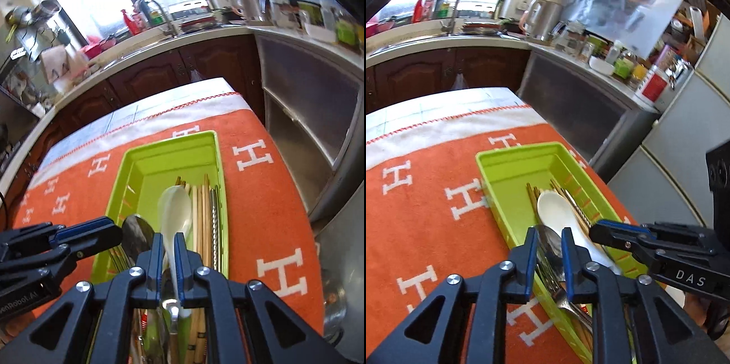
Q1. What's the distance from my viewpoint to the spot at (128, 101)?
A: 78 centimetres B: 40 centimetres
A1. A: 78 centimetres

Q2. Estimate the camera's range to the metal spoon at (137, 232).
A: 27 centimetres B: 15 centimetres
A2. B: 15 centimetres

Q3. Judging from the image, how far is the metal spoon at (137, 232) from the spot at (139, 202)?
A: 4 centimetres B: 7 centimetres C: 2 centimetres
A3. B: 7 centimetres

